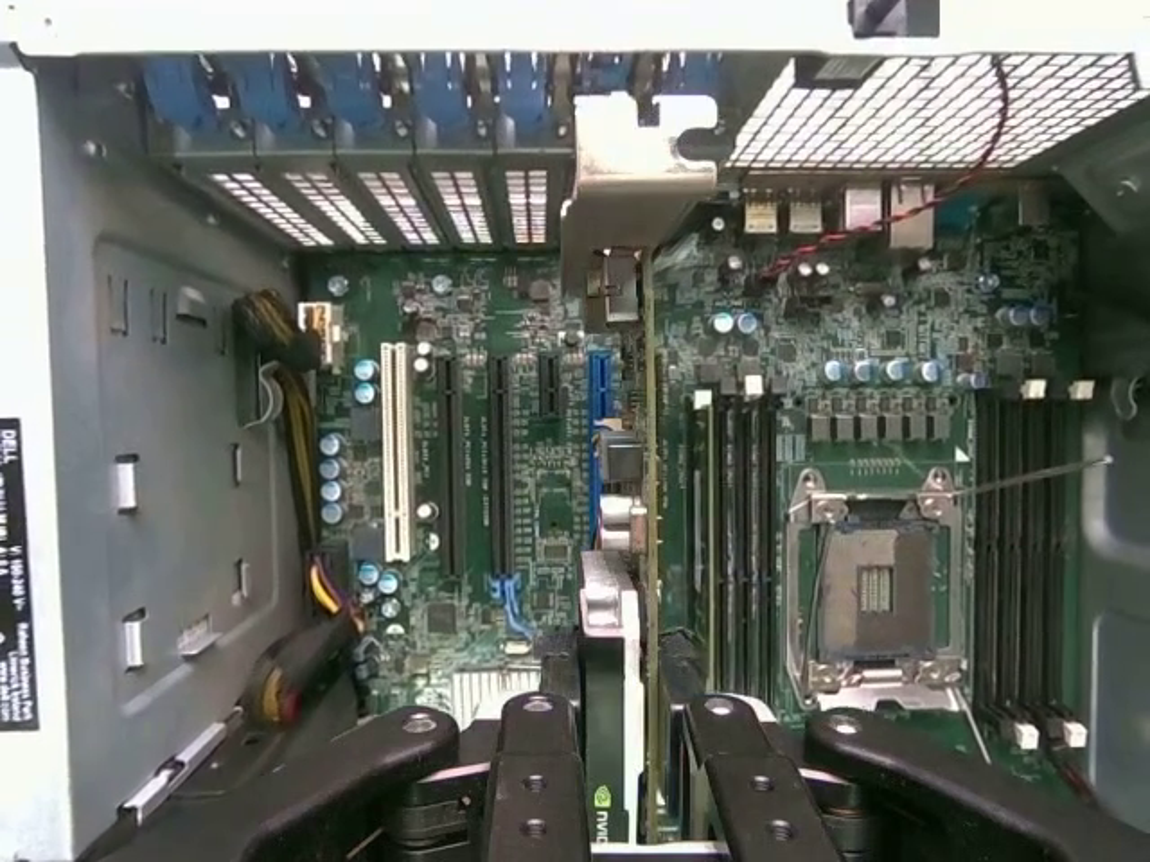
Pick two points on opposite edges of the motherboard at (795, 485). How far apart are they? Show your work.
Actual size ≈ 31.5 cm
Edges: (321, 466), (1073, 497)
Apparent size = √((1073 - 321)² + (497 - 466)²) = 753 px
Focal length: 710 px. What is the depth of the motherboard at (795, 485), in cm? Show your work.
Distance from the camera = focal length · actual size / apparent size = 710 · 31.5 / 753 = 29.7 cm
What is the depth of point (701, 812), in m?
0.090
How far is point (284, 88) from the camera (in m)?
0.165
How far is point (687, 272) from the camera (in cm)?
29.1
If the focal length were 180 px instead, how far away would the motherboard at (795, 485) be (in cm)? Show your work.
Distance from the camera = focal length · actual size / apparent size = 180 · 31.5 / 753 = 7.5 cm
